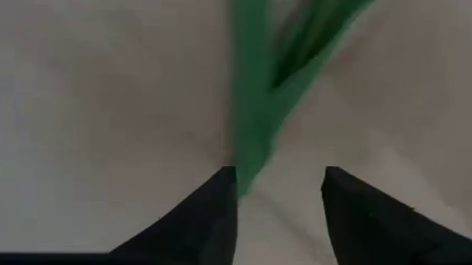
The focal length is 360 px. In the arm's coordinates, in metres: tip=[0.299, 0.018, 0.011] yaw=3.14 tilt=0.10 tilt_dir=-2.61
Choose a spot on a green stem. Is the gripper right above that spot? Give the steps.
Green stem: at (250, 86)
Going straight down, the gripper lands at: (274, 152)
Offset right in the image ~ -0.009 m
Offset up in the image ~ 0.025 m
Image right, in the arm's axes = (cos(yaw), sin(yaw)) = (cos(3.14), sin(3.14)) = (-1.000, 0.002)
Image up, in the arm's axes = (-sin(yaw), cos(yaw)) = (-0.002, -1.000)
Move = offset right * image right + offset up * image up = -0.009 * (-1.000, 0.002) + 0.025 * (-0.002, -1.000) = (0.009, -0.025) m
Target = tip + move = (0.299, 0.018) + (0.009, -0.025) = (0.308, -0.007) m
Length of the move = sqrt(0.009**2 + (-0.025)**2) = 0.027 m
Lined up (within 0.02 m)? 0.027 >= 0.02, so no
